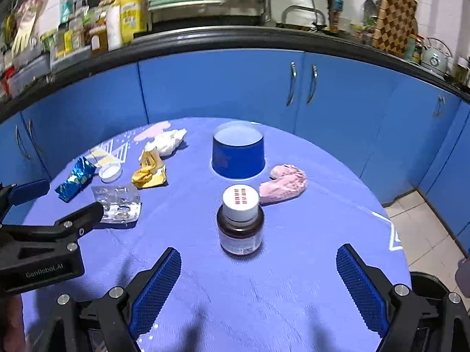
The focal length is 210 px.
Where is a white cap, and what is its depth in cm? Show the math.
Pixel: (240, 199)
Opposite edges: (240, 184), (240, 222)
Size in the image = 222 - 184 = 38 px
True size ≈ 3.3 cm
Depth = focal length × true size / size in the image = 210 × 3.3 / 38 = 18.2 cm
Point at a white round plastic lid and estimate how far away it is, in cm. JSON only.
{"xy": [109, 172], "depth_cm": 27.5}
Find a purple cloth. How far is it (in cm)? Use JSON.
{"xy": [271, 328], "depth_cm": 15.8}
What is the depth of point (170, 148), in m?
0.315
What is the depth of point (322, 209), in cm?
26.1
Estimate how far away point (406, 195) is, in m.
1.171
